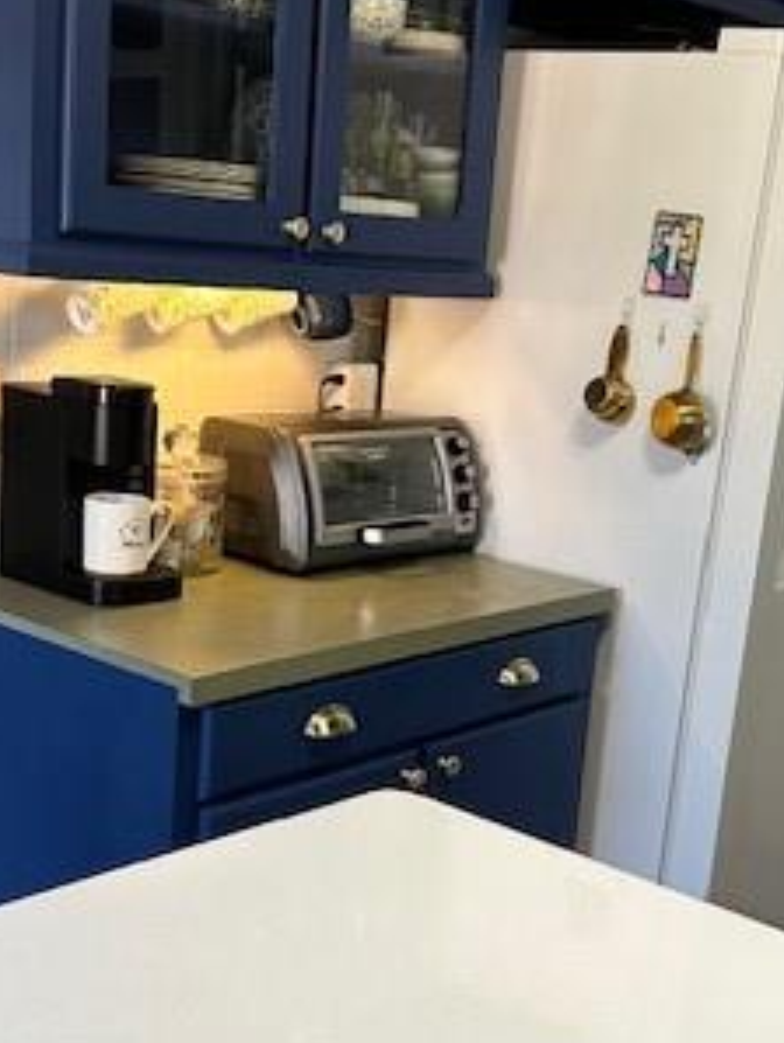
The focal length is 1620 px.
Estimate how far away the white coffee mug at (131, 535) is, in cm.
235.9
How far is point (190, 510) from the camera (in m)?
2.65
